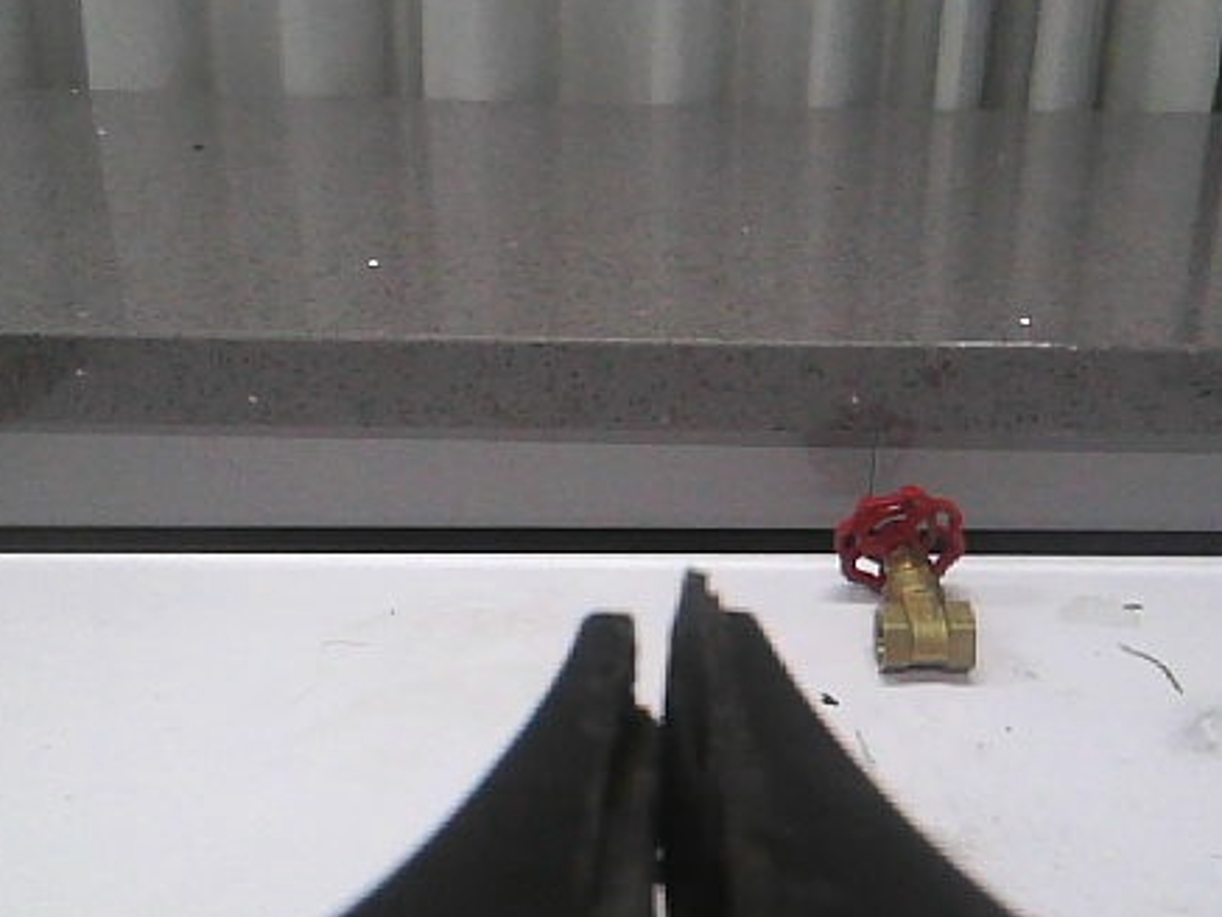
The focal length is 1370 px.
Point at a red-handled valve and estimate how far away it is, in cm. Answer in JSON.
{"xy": [918, 521], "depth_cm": 52.9}
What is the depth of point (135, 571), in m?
0.56
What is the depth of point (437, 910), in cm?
7.4
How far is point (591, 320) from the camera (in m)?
0.58
